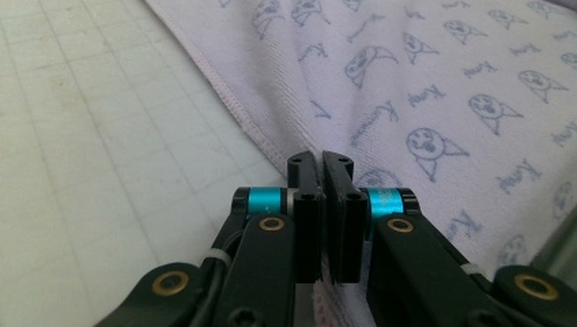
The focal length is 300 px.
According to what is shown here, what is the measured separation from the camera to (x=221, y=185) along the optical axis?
0.11 metres

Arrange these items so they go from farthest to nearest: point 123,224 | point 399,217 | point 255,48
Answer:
point 255,48, point 123,224, point 399,217

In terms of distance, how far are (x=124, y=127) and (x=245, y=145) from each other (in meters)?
0.05

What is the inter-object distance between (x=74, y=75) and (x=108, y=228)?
0.272 ft

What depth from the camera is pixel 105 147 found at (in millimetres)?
116

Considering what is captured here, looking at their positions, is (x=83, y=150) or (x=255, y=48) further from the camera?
(x=255, y=48)

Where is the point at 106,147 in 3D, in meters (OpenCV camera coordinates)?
(-0.072, -0.006, 0.117)

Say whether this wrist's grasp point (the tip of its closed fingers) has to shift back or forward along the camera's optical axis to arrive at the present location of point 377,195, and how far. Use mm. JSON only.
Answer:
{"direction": "back", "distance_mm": 30}

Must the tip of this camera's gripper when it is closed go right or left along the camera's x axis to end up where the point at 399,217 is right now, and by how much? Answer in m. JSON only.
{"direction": "right", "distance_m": 0.019}

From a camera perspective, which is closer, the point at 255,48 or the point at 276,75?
the point at 276,75

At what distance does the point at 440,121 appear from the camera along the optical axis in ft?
0.52

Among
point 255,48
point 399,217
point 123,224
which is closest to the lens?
point 399,217

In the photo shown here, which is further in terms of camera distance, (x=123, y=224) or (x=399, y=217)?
(x=123, y=224)

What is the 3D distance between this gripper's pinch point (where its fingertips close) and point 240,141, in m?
0.04

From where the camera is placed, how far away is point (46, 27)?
6.03 inches

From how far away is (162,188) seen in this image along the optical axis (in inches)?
4.32

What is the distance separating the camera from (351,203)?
0.08 meters

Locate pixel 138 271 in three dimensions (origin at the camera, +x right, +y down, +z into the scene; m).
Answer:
(-0.047, 0.034, 0.092)

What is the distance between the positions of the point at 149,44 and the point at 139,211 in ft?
0.33

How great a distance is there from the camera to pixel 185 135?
0.411 feet

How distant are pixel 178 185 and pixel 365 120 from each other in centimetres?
8.6

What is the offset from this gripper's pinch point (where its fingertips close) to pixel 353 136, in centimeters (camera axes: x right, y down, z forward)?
(1.8, -1.9, 1.5)

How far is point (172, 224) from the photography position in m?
0.10

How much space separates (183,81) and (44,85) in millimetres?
59

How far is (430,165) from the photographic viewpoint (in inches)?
5.18

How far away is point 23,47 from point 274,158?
140 millimetres

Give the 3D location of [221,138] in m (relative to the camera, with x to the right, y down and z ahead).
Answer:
(-0.029, -0.011, 0.127)
